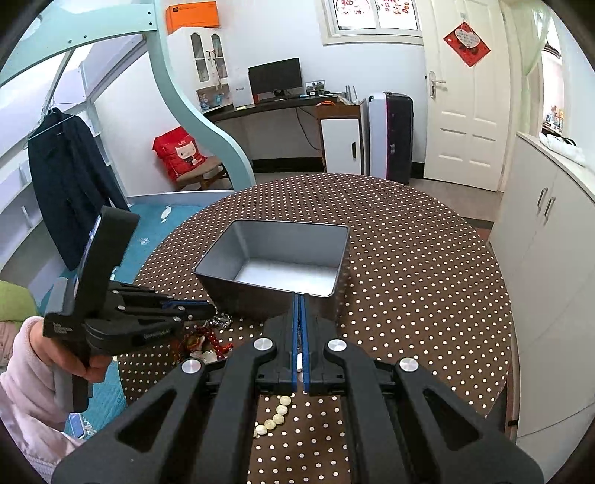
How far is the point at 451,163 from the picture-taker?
5.382ft

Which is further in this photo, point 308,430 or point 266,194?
point 266,194

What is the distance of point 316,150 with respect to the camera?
2.177 metres

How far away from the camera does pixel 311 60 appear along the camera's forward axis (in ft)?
5.139

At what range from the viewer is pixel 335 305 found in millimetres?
207

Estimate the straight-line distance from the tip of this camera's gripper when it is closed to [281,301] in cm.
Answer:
7.0

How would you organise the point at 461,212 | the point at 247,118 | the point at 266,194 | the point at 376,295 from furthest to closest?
the point at 247,118
the point at 461,212
the point at 266,194
the point at 376,295

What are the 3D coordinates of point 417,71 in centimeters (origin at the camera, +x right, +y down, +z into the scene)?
(100.3, -143.6, 132.3)

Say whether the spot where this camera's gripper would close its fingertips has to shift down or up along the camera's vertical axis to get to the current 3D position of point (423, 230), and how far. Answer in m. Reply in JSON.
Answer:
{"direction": "up", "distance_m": 0.055}

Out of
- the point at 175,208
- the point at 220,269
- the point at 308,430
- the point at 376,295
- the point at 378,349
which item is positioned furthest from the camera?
the point at 175,208

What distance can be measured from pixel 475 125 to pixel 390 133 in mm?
879

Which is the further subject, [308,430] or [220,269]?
[220,269]

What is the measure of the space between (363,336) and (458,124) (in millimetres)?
2071

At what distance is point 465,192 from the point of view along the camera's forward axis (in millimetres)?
1627

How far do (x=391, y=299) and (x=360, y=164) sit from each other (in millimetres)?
1472

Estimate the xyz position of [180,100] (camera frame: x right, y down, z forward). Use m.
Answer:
(-0.460, -0.563, 0.696)

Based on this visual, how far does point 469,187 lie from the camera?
1673mm

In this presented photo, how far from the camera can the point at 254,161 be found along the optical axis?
98.66 inches

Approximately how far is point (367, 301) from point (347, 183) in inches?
11.20

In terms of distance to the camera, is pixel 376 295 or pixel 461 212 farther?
pixel 461 212

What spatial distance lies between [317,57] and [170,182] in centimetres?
170.2

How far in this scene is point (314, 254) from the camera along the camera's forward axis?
0.885 feet

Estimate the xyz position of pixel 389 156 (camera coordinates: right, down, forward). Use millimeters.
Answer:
(686, -649, 1534)

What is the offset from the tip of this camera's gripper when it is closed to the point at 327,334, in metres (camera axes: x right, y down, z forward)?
(0.011, 0.001, -0.041)

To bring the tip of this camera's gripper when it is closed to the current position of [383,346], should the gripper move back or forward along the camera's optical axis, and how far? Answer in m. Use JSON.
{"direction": "forward", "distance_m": 0.063}

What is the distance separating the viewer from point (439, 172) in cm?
174.7

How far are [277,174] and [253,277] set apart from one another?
2231 mm
